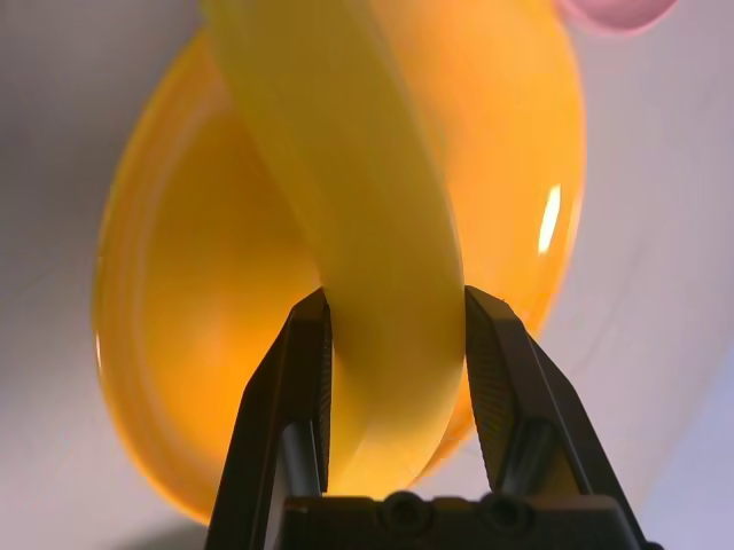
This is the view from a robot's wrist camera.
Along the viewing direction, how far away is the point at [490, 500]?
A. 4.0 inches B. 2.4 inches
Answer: B.
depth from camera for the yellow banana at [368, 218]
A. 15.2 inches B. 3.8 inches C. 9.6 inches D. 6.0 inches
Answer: B.
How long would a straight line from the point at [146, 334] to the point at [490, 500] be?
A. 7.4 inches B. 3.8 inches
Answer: B.
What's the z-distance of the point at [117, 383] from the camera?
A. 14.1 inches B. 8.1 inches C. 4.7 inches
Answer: C.
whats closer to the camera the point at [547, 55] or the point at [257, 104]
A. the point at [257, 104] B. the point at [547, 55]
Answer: A.
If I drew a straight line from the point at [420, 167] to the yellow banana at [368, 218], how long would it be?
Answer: 0.6 inches
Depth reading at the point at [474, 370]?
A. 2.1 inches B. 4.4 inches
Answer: B.
